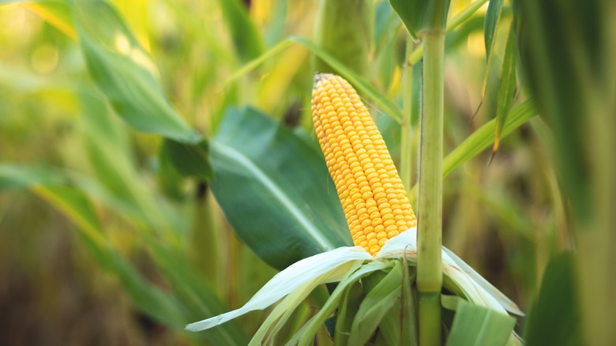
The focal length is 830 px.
Figure out the depth difference between the spot at pixel (240, 280) and the closer corn cob seen at (359, 164)
=> It's 14.5 in farther away.
What is the distance between the camera and the curved leaf blade seen at (275, 190)?
=> The camera is 35.6 in from the curved leaf blade seen at (275, 190).
How much distance lies between the corn cob seen at (359, 164) and the spot at pixel (603, 0), point to point?
=> Just about 11.6 in.
Say which is more distant from the camera: the spot at pixel (283, 169) or the spot at pixel (603, 0).
=> That would be the spot at pixel (283, 169).
Depth reading at the spot at pixel (238, 176)?
=> Depth: 36.3 in.
distance from the spot at pixel (238, 176) to the curved leaf blade seen at (275, 190)?
=> Somewhere around 1.9 in.
